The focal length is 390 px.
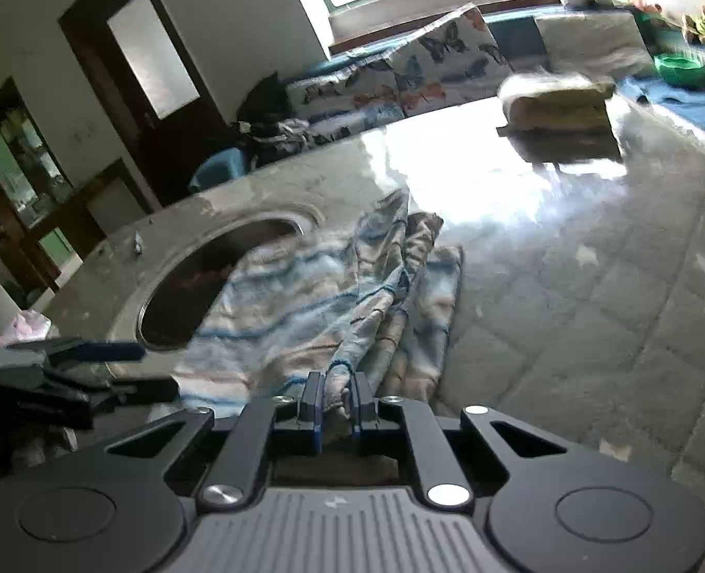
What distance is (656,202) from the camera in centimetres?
25.5

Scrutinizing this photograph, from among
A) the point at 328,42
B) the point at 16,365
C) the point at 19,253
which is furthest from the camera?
the point at 19,253

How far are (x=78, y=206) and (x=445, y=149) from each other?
274.8 centimetres

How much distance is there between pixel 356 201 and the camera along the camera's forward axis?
0.45 metres

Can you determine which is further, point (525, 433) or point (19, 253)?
point (19, 253)

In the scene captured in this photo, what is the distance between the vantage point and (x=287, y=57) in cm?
193.4

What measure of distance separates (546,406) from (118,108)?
3.17m

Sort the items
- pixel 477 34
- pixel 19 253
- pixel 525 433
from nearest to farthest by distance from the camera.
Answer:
pixel 525 433, pixel 477 34, pixel 19 253

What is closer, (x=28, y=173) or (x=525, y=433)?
(x=525, y=433)

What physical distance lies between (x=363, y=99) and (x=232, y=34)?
940mm

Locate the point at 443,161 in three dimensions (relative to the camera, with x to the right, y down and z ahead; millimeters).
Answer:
(113, -153, 448)

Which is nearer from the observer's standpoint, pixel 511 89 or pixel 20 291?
pixel 511 89

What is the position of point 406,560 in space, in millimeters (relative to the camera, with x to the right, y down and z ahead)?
(8, 37, 42)

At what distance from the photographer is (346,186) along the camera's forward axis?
49.4cm

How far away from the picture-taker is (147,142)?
256.3cm

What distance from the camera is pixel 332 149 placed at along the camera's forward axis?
0.65 meters

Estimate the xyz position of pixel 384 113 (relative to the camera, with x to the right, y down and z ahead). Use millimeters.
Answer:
(159, -836, 1729)

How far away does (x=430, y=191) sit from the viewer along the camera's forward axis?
0.40m

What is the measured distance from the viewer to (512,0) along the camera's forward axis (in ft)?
5.62

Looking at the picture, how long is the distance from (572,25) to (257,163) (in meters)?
1.75

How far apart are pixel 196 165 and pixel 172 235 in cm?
230.9

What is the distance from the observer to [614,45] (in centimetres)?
130.5

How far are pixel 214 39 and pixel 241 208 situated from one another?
1.99 metres
